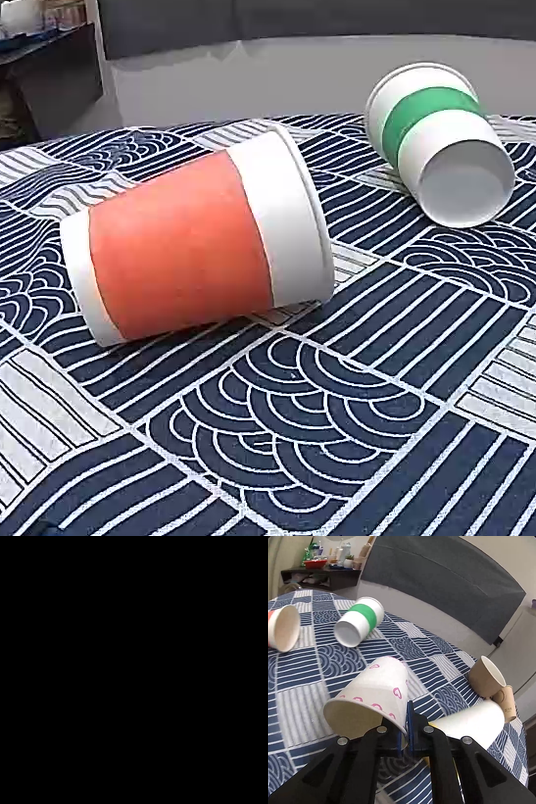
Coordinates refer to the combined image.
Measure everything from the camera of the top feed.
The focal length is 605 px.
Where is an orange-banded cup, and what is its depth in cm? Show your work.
Position in the image: (198, 249)
Opposite edges: (75, 298), (319, 204)
Size in the image = sqrt((319 - 75)**2 + (298 - 204)**2) = 261 px
True size ~ 9.1 cm
Depth = focal length * true size / size in the image = 605 * 9.1 / 261 = 21.1 cm
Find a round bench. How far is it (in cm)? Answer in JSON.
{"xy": [315, 425], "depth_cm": 19.4}
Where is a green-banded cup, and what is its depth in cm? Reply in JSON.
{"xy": [438, 141], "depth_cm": 27.8}
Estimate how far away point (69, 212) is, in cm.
34.6
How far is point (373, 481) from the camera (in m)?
0.174
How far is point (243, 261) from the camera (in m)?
0.205
